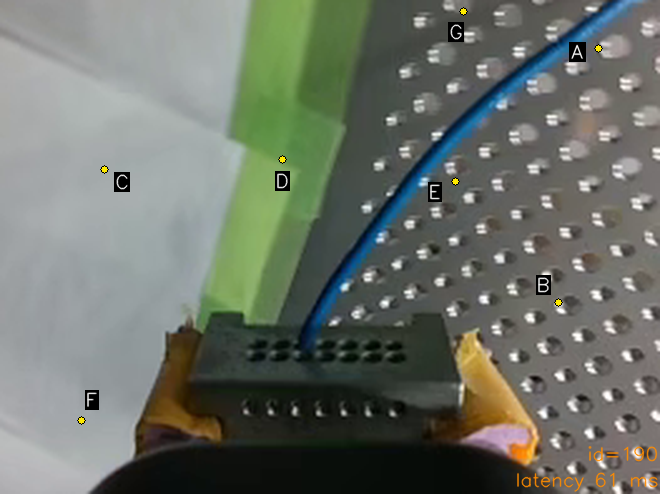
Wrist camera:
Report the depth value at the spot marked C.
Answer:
~375 millimetres
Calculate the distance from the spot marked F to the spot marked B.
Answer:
~278 millimetres
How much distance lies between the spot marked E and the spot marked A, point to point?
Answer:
~73 millimetres
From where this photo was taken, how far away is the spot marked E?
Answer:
~313 millimetres
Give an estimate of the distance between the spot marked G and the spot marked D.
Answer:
~99 millimetres
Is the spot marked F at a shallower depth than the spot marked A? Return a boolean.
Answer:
false
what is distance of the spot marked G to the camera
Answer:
~292 millimetres
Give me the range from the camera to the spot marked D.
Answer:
~336 millimetres
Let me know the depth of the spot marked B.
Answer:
~316 millimetres
